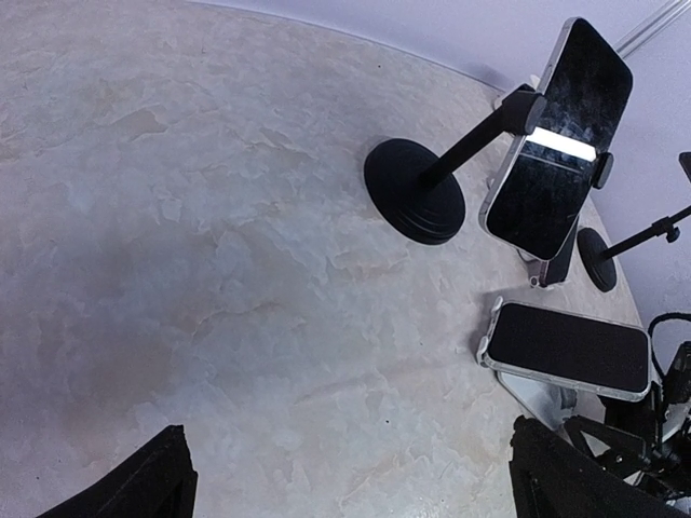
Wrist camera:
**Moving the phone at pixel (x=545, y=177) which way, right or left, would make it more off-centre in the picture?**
right

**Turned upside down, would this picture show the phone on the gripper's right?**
no

